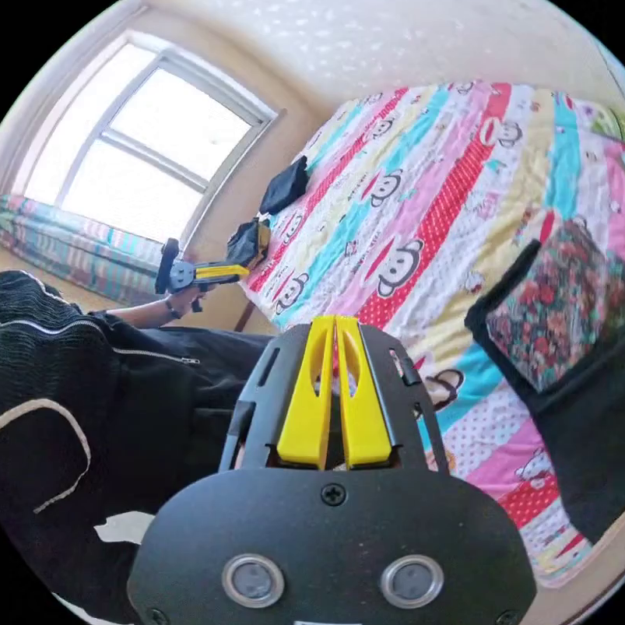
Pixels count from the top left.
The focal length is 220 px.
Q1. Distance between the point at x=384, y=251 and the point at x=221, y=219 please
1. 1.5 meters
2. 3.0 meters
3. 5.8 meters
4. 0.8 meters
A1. 1. 1.5 meters

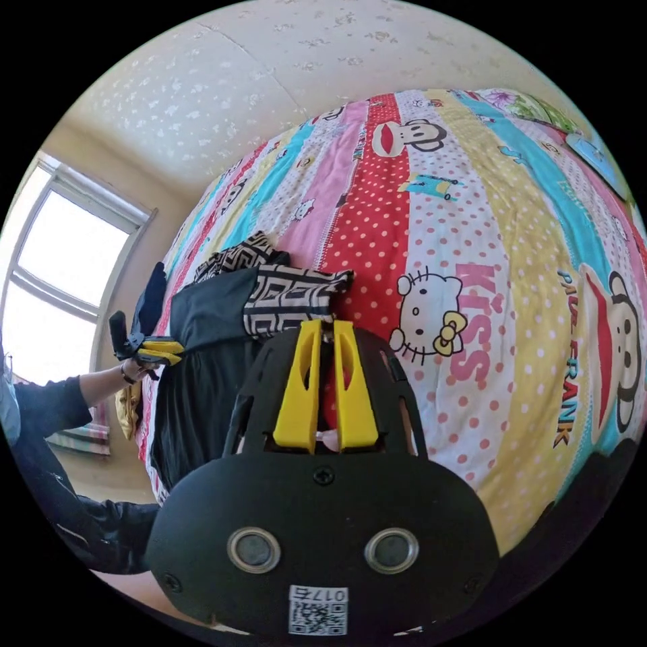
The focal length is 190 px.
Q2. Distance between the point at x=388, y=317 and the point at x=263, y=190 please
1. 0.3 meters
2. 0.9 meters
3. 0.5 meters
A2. 3. 0.5 meters

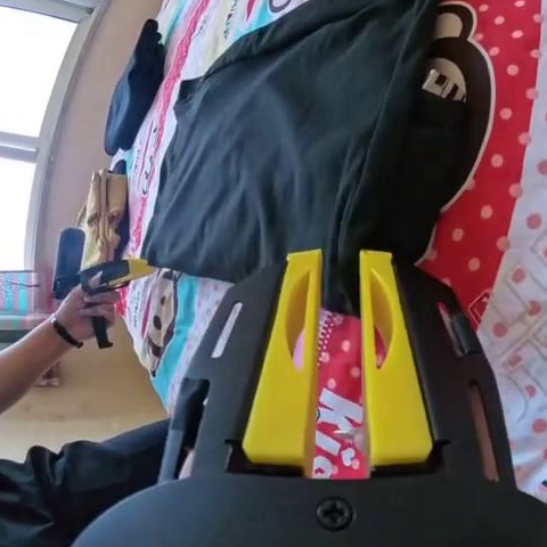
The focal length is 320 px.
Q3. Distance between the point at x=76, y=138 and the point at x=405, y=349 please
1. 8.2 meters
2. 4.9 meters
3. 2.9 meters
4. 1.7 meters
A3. 4. 1.7 meters

